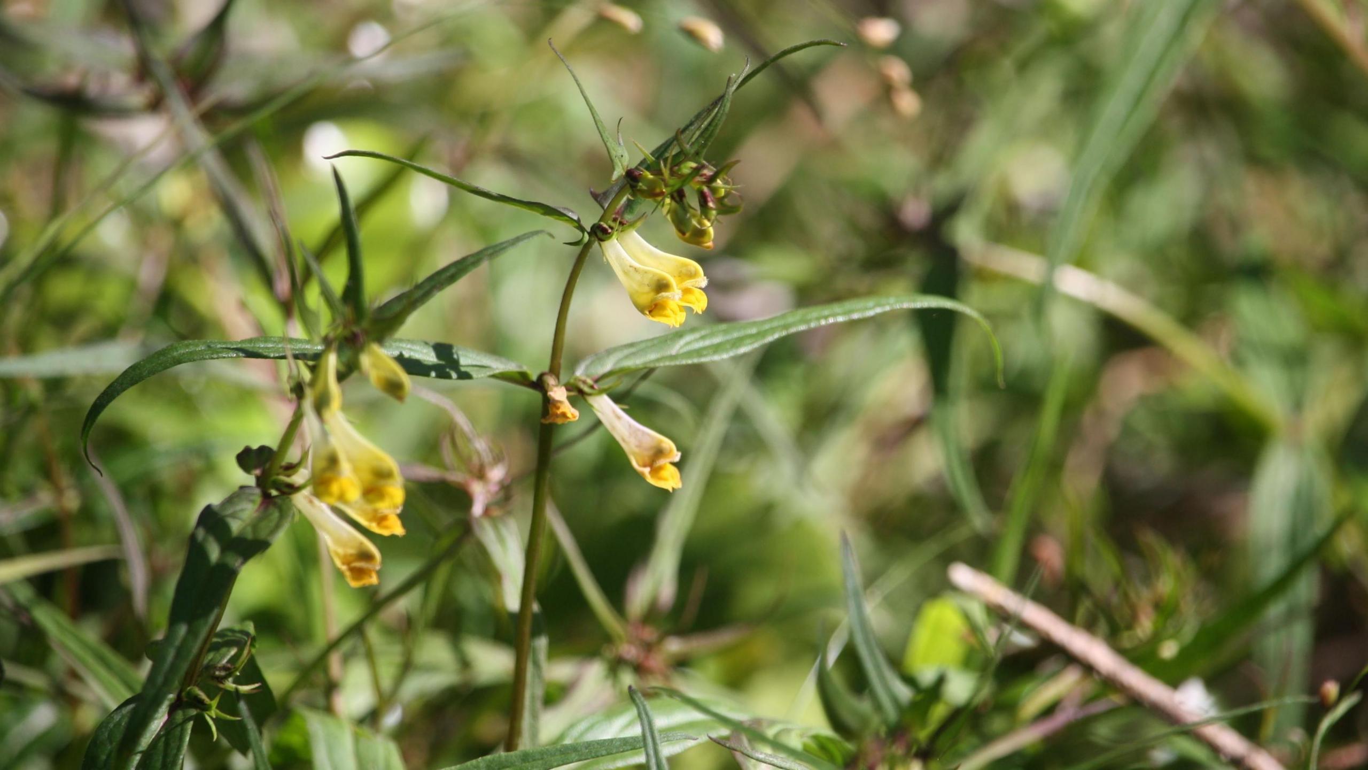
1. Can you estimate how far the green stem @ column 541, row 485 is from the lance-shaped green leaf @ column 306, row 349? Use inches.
About 1.3 inches apart.
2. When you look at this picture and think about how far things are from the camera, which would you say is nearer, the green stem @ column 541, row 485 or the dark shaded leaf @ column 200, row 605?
I'd say the dark shaded leaf.
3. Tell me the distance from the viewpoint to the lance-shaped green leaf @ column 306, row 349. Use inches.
6.1 inches, roughly.
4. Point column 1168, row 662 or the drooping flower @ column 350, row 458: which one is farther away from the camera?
The more distant is point column 1168, row 662.
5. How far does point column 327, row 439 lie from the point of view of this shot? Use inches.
Approximately 6.0 inches.
